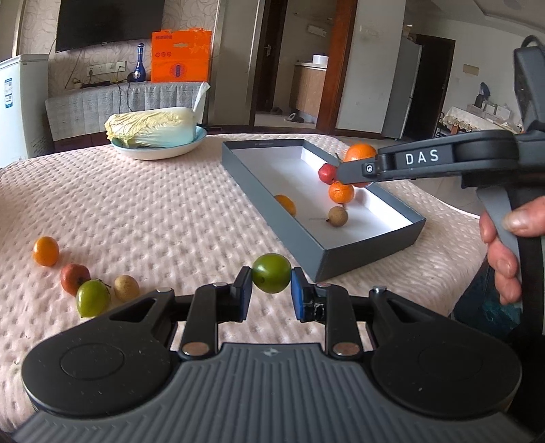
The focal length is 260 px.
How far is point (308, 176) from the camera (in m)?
0.440
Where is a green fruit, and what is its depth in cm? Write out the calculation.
Position in the image: (271, 270)
Edges: (271, 253), (271, 293)
Size in pixels = 293 − 253 = 40 px
Real size ≈ 2.4 cm
Depth = focal length × real size ÷ size in pixels = 260 × 2.4 ÷ 40 = 15.6 cm
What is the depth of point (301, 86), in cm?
321.4
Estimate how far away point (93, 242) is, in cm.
23.2
